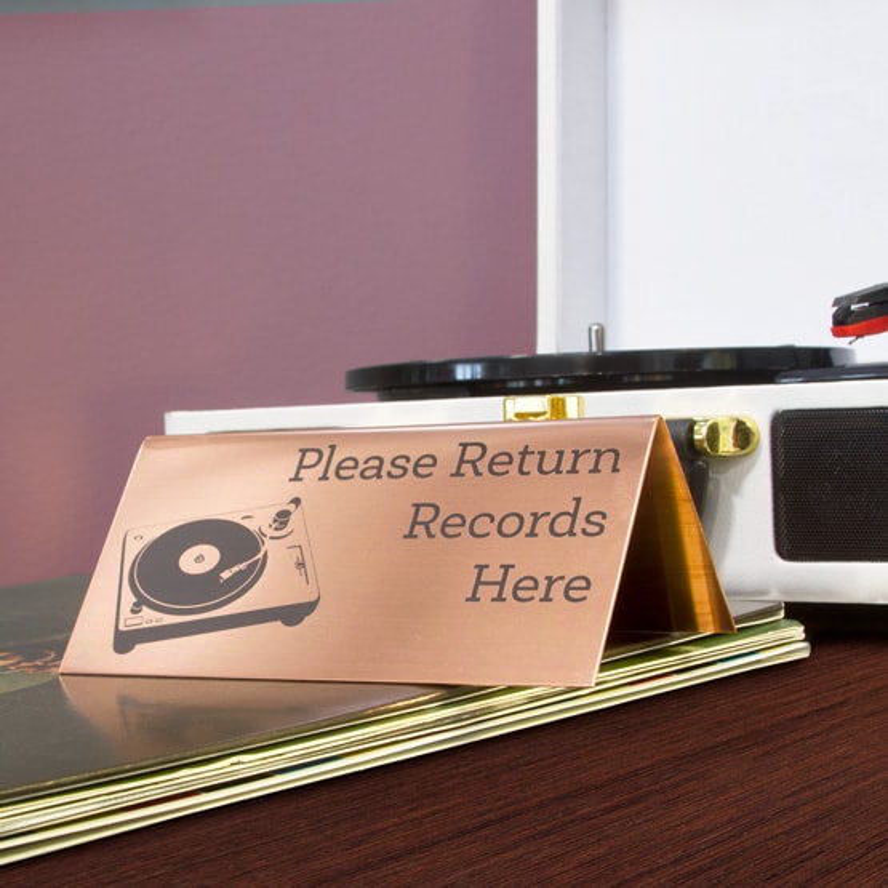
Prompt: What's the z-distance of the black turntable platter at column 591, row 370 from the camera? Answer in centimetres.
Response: 73.0

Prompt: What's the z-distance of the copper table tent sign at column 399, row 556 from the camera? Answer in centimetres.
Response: 58.4

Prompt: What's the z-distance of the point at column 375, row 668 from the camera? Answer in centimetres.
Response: 55.2

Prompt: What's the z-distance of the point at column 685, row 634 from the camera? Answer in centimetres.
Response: 60.2

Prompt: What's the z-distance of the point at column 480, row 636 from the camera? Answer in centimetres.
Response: 55.4

